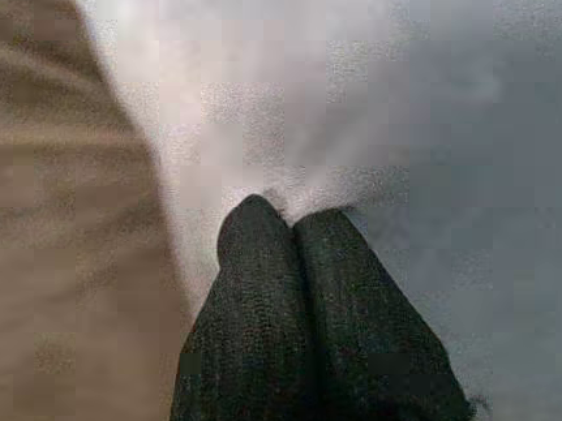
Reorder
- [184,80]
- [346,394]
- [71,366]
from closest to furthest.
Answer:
[346,394] < [184,80] < [71,366]

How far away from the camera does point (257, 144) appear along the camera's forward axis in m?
0.103

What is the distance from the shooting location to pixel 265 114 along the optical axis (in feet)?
0.340

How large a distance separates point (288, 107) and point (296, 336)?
52mm

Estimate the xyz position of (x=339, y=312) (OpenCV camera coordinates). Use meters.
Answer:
(0.007, 0.012, 0.066)

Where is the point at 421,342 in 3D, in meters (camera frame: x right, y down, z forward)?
(0.017, 0.016, 0.065)

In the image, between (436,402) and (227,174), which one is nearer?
(436,402)

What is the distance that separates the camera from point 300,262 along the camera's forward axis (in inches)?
3.01

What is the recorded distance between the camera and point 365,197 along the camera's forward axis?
0.094 metres

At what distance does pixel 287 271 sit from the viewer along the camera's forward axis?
2.85 inches

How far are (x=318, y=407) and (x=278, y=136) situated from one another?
0.054 m

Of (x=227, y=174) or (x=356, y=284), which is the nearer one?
(x=356, y=284)

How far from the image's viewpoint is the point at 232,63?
0.363ft

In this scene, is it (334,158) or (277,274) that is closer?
(277,274)

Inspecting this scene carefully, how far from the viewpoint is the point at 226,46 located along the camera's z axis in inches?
4.45

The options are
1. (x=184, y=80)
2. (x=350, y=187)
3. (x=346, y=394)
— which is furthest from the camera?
(x=184, y=80)

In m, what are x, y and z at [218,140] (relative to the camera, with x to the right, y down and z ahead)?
(-0.013, -0.014, 0.109)

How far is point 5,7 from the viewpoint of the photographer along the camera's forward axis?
0.328 m

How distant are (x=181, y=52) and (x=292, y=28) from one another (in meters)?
0.029

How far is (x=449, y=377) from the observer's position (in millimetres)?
62

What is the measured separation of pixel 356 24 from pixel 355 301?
0.195 ft

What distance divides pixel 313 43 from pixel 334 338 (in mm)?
63

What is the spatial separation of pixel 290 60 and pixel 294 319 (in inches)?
2.28
